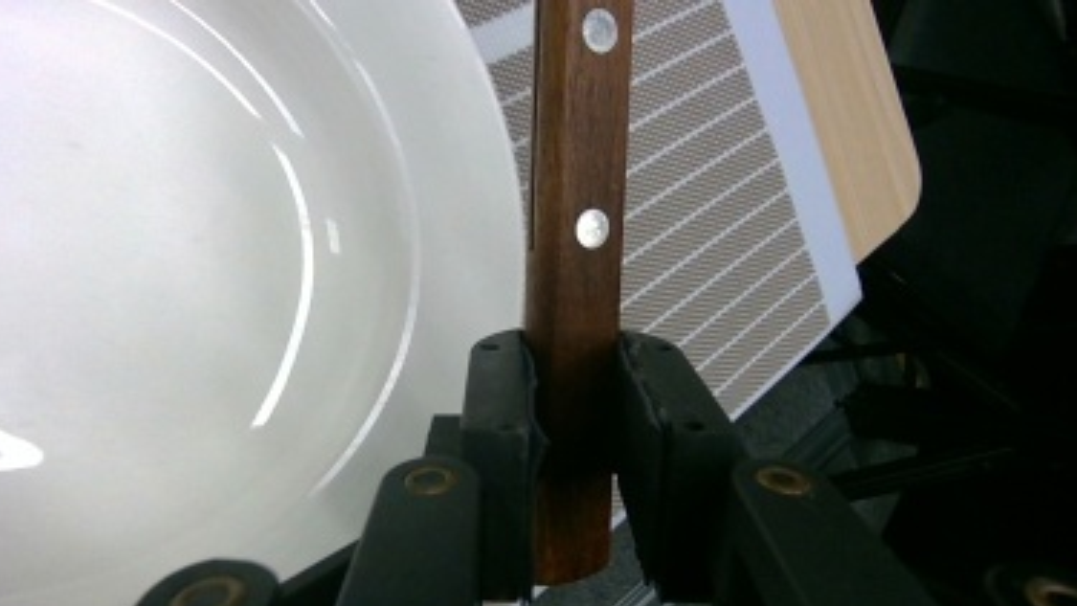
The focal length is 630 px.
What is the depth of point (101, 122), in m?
0.14
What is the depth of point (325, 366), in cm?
15.3
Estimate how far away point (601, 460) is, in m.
0.10
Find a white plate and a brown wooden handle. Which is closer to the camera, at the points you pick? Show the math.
White plate: pixel (213, 208), depth: about 15.0 cm
Brown wooden handle: pixel (581, 73), depth: about 8.7 cm
Comparison: 8.7 < 15.0
Closer to the camera: brown wooden handle
